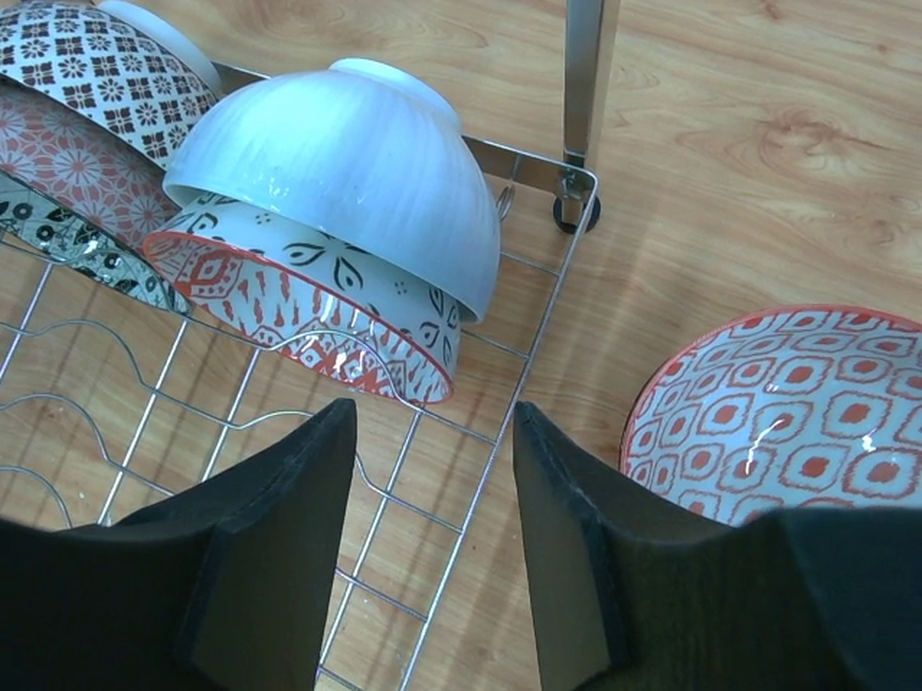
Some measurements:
**Question:** Find the left/right offset of the dark leaf-patterned bowl at (130, 78) relative to the tips of the gripper.
a) left: 108 mm
b) right: 108 mm
**Answer:** a)

**Question:** Determine the left-right offset of the rack leg at (578, 78) from the fingertips.
a) right: 42 mm
b) left: 42 mm
**Answer:** a)

**Question:** Tell me the distance from the camera to the dark leaf-patterned bowl at (130, 78).
a) 546 mm
b) 326 mm
c) 194 mm
d) 116 mm
**Answer:** c)

**Question:** How far to go forward till I'm level with the rack leg at (578, 78)?
a) 83 mm
b) 152 mm
c) 278 mm
**Answer:** a)

